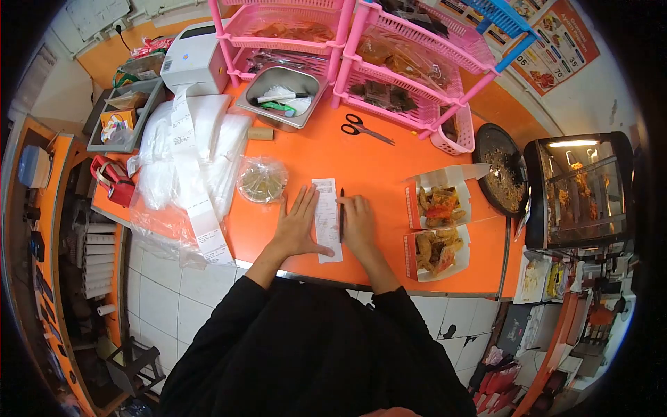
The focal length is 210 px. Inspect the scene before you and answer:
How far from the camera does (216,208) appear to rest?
0.436 metres

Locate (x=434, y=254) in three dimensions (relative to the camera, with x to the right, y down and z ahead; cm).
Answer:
(27.0, 11.2, 45.0)

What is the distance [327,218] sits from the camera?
19.32 inches

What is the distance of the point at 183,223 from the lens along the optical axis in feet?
1.356

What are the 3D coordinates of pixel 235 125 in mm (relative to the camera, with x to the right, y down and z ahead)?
(-212, -202, 471)

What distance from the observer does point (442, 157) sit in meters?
0.563

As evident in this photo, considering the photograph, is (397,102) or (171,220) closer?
(171,220)

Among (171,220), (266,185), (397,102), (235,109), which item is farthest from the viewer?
(397,102)

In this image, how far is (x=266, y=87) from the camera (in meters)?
0.486

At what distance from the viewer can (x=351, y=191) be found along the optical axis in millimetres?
504

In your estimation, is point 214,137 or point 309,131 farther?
point 309,131

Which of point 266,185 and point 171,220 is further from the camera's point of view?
point 171,220

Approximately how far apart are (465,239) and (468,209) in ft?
0.267

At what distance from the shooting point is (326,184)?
504 millimetres

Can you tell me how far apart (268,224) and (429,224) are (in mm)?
408

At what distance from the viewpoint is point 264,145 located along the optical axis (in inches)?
19.67

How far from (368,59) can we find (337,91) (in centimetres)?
11.5

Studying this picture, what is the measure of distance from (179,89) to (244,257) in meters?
0.466

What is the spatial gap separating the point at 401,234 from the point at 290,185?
296 mm

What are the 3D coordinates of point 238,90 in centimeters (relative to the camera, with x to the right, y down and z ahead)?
(-23.6, -33.6, 51.2)

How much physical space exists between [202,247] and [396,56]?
0.602 metres

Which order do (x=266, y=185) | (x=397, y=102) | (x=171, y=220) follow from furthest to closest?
(x=397, y=102), (x=171, y=220), (x=266, y=185)

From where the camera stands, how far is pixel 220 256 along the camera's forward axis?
421 mm
